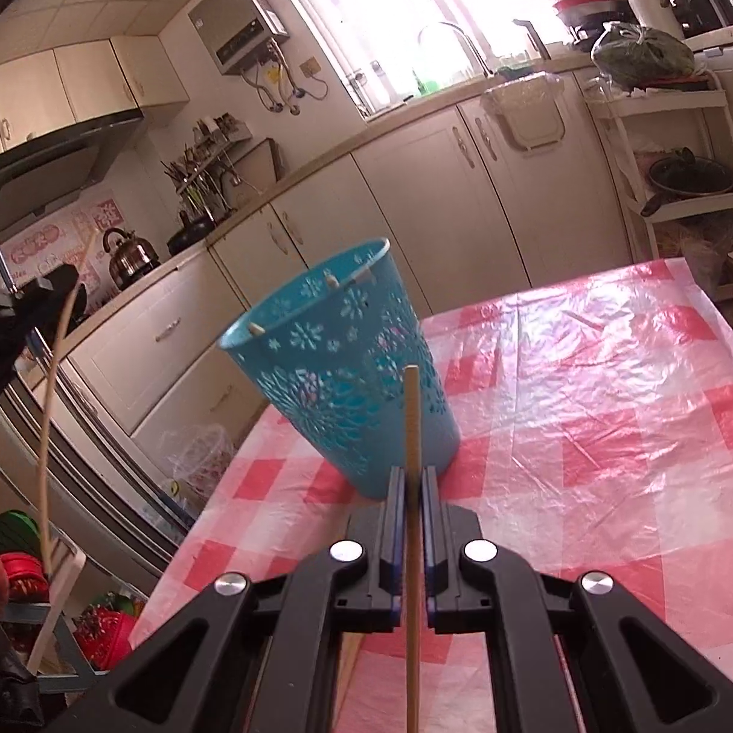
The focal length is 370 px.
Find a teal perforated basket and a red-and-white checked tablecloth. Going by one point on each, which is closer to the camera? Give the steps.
Teal perforated basket: at (348, 369), depth ~ 19.8 cm
Red-and-white checked tablecloth: at (627, 418), depth ~ 22.0 cm
Depths: 19.8 < 22.0
Closer: teal perforated basket
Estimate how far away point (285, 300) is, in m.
0.281
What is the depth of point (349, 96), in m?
1.248
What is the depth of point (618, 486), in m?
0.187
